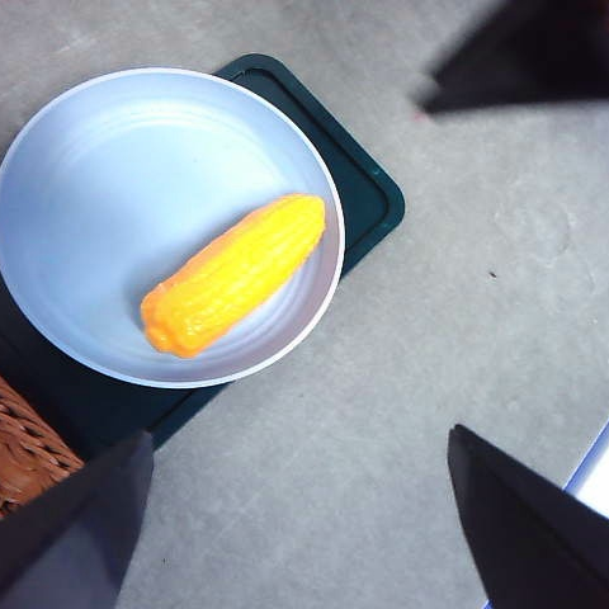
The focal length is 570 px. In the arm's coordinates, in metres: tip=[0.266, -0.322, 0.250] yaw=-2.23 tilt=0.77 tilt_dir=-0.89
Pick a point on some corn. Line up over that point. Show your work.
Corn: at (234, 273)
Where the gripper would land: (221, 505)
Gap right in the image ≈ -0.001 m
Gap up in the image ≈ 0.126 m
Image right, in the arm's axes = (cos(yaw), sin(yaw)) = (cos(-2.23), sin(-2.23)) = (-0.612, -0.790)
Image up, in the arm's axes = (-sin(yaw), cos(yaw)) = (0.790, -0.612)
Move = gap right · image right + gap up · image up = -0.001 · (-0.612, -0.790) + 0.126 · (0.790, -0.612) = (0.100, -0.076) m
Target = tip + move = (0.266, -0.322) + (0.100, -0.076) = (0.366, -0.398) m
Distance to move = √(0.100² + (-0.076)²) = 0.126 m
Lined up before the move (within 0.02 m)? 0.126 ≥ 0.02, so no
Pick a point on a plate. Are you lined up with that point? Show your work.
Plate: at (141, 165)
Where the gripper would land: (221, 505)
Gap right in the image ≈ -0.063 m
Gap up in the image ≈ 0.208 m
Image right, in the arm's axes = (cos(yaw), sin(yaw)) = (cos(-2.23), sin(-2.23)) = (-0.612, -0.790)
Image up, in the arm's axes = (-sin(yaw), cos(yaw)) = (0.790, -0.612)
Move = gap right · image right + gap up · image up = -0.063 · (-0.612, -0.790) + 0.208 · (0.790, -0.612) = (0.203, -0.078) m
Target = tip + move = (0.266, -0.322) + (0.203, -0.078) = (0.469, -0.400) m
Distance to move = √(0.203² + (-0.078)²) = 0.217 m
Lined up (within 0.02 m)? 0.217 ≥ 0.02, so no
